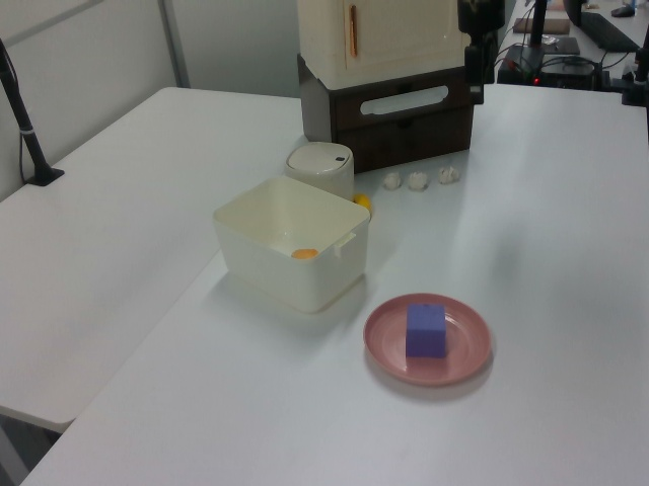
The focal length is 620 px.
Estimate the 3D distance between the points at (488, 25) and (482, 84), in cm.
9.3
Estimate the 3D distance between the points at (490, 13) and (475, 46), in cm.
5.3
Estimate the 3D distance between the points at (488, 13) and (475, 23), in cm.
2.5
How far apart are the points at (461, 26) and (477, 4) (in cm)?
4.5
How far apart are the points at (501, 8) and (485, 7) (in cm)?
3.1
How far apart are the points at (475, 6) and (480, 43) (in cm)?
5.7
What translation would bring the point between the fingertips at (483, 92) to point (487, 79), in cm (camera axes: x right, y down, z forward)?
1.5, -3.1, 2.8
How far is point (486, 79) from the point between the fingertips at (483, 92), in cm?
4.4
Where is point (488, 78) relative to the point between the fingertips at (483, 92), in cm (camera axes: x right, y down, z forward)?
1.6, -3.2, 2.6
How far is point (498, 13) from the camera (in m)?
0.98
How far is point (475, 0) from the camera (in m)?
0.97
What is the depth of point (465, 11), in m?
0.99
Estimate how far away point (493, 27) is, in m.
0.99
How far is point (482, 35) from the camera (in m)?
1.00
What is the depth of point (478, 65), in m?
0.99
